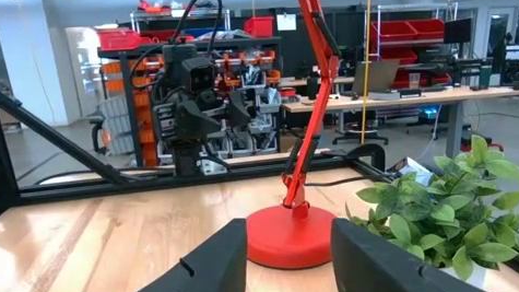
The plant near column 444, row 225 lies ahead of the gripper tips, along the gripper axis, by 0.151 m.
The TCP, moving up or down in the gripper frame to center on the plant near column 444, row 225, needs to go 0.083 m down.
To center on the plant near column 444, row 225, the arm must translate right.
